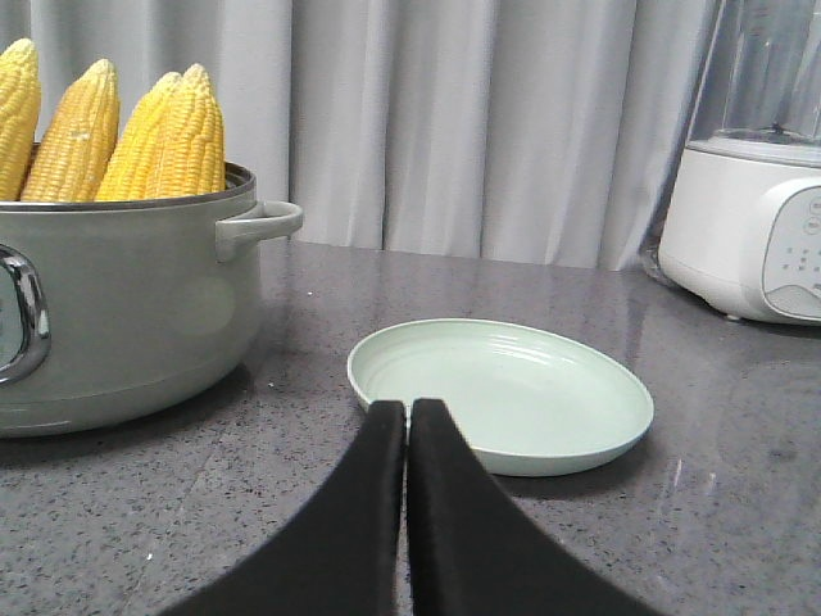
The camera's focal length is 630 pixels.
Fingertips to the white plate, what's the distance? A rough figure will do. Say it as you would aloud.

thirty-three centimetres

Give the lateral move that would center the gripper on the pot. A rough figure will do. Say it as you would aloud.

fourteen centimetres to the left

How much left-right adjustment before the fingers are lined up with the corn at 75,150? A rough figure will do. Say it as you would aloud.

twenty-three centimetres to the left

